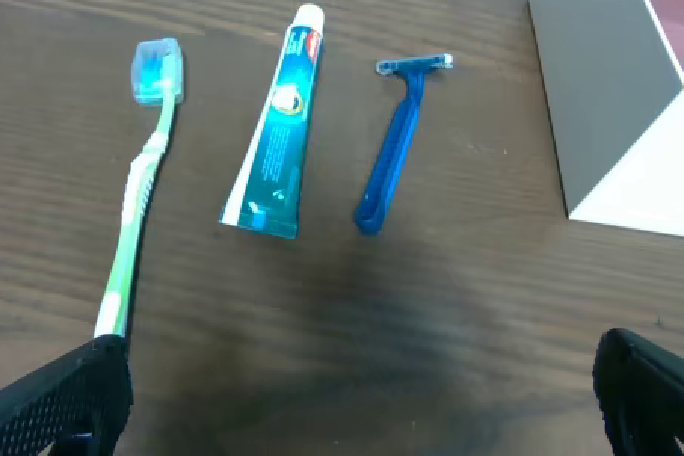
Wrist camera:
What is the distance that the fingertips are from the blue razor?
219 mm
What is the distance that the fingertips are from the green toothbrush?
214 mm
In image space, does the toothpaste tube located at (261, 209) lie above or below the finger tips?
above
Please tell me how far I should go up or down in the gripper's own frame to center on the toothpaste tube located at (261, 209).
down 34 mm
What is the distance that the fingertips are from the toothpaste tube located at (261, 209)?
132 mm
